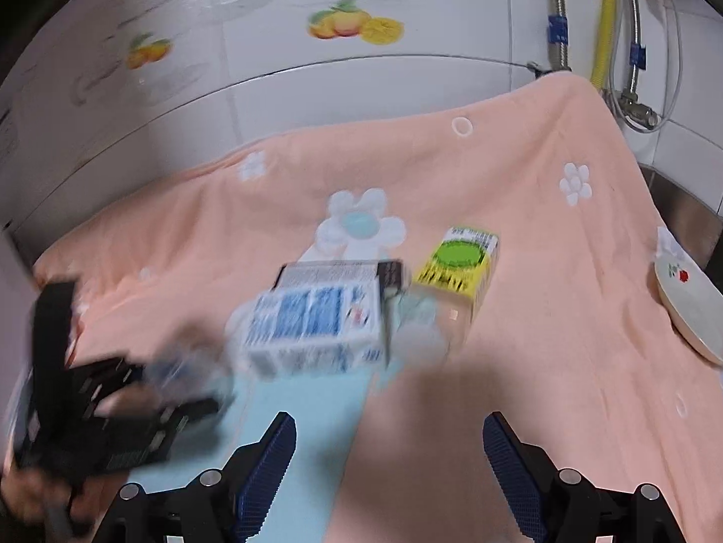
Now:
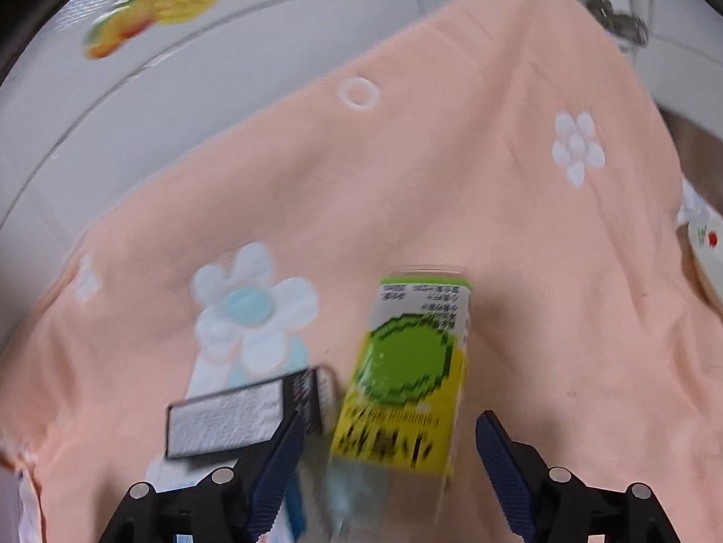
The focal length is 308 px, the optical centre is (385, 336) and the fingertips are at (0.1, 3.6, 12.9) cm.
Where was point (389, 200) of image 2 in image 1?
[465, 186]
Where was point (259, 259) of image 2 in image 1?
[378, 199]
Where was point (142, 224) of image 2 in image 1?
[316, 149]
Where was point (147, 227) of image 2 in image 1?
[318, 152]
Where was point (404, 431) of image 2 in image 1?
[455, 276]
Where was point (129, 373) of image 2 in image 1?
[249, 243]
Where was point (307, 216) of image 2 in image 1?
[416, 183]
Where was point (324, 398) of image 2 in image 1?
[404, 273]
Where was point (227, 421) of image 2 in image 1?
[333, 276]
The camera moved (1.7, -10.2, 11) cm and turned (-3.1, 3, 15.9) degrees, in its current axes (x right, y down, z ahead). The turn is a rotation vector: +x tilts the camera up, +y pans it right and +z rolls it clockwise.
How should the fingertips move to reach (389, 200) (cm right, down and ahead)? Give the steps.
Match in image 1: (465, 186)
Lens distortion: too large to triangulate
Estimated depth ≈ 16.7 cm
Right of the camera ≈ 0.2 cm
Down from the camera ≈ -7.9 cm
From the fingertips = (right, down, depth) - fingertips = (0.2, -7.9, 16.7) - (0.1, 3.6, 12.9) = (0.1, -11.5, 3.8) cm
Between the fingers? no
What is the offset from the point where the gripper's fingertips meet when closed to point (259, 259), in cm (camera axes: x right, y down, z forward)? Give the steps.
Match in image 1: (378, 199)
Lens distortion: too large to triangulate
Estimated depth ≈ 18.5 cm
Right of the camera ≈ -8.3 cm
Down from the camera ≈ -5.0 cm
From the fingertips = (right, down, depth) - fingertips = (-8.3, -5.0, 18.5) - (0.1, 3.6, 12.9) = (-8.4, -8.6, 5.6) cm
Between the fingers? no
